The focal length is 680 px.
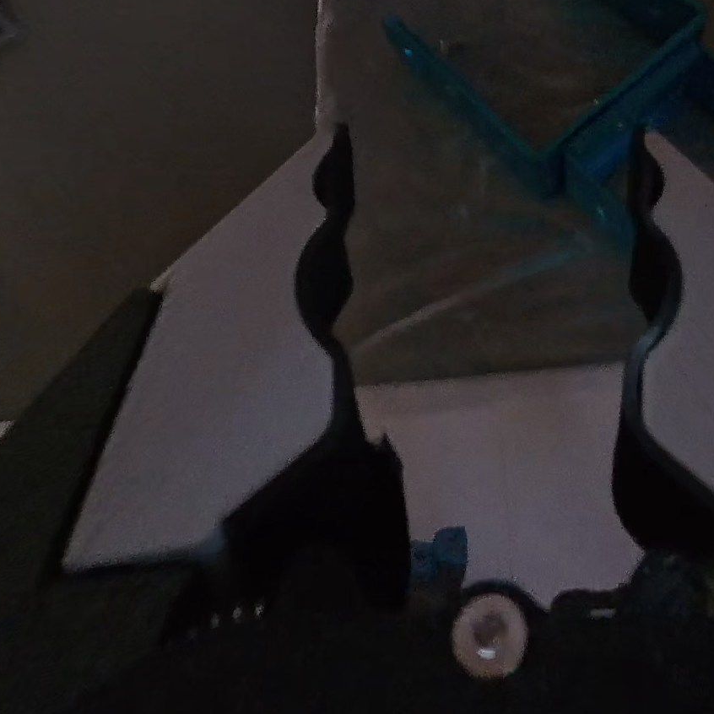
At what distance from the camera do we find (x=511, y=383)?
0.531ft

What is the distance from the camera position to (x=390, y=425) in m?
0.170

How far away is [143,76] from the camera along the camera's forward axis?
0.210 metres

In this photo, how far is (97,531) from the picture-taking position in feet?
0.243

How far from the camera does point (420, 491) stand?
0.166 m

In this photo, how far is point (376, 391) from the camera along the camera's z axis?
0.172 meters

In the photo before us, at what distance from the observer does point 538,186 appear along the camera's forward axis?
0.520 feet

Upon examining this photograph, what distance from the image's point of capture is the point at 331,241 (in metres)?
0.102
